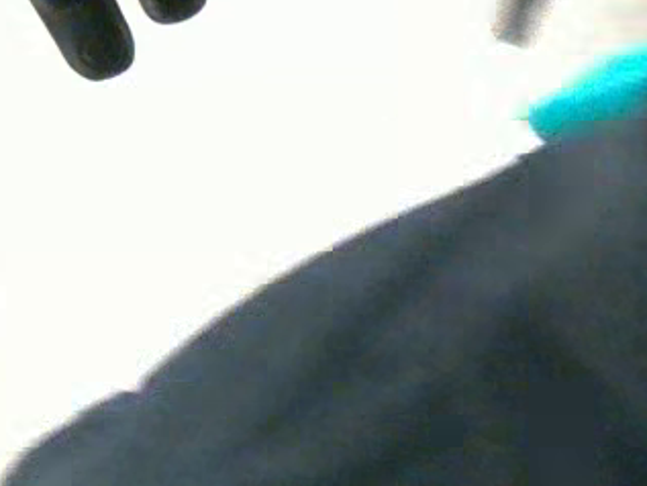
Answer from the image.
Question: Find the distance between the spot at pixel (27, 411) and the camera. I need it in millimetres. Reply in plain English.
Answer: Measured from the camera, the spot at pixel (27, 411) is 681 mm away.

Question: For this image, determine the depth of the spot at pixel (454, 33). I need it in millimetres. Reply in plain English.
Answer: The depth of the spot at pixel (454, 33) is 987 mm.

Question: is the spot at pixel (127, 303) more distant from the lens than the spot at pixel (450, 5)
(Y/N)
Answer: N.

